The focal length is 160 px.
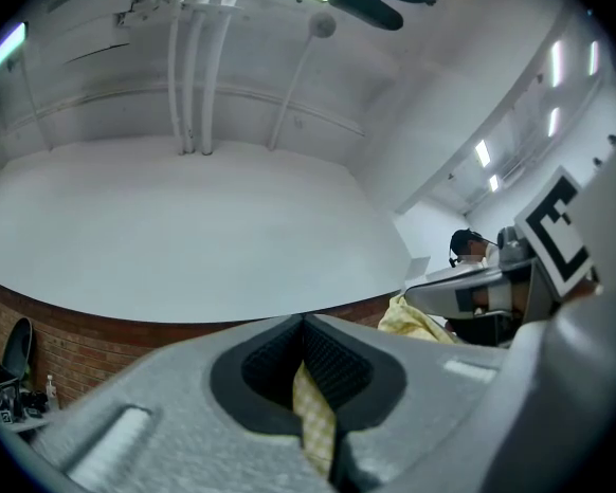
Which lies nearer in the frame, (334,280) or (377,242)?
(334,280)

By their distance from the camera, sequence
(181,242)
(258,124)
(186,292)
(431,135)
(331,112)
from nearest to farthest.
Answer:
1. (186,292)
2. (181,242)
3. (431,135)
4. (258,124)
5. (331,112)

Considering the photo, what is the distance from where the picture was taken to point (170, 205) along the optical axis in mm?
829

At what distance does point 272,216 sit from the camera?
1.116 meters

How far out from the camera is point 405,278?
1.270m

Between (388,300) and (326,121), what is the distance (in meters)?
1.897

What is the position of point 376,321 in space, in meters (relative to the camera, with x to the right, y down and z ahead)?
(0.559, 0.614, 1.198)

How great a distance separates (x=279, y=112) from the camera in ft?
3.922

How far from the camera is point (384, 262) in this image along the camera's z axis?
1369mm

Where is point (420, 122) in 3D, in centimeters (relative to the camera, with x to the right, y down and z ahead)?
(103.9, -112.2, 105.1)

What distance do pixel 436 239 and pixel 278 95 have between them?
110.37 inches

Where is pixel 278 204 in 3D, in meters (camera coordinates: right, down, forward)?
(-0.224, -0.322, 1.191)

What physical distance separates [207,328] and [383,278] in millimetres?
1309

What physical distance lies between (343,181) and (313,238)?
0.983 m

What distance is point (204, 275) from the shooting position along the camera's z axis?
0.758m

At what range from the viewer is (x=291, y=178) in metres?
1.408

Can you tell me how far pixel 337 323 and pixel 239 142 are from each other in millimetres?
1864

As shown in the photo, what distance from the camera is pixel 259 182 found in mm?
1224

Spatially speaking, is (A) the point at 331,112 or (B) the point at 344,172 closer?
(A) the point at 331,112

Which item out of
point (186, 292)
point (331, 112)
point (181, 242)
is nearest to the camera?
point (186, 292)

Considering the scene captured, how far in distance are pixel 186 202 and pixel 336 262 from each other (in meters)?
1.119

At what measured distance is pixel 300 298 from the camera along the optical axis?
91.6cm

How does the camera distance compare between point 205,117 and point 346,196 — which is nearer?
point 205,117
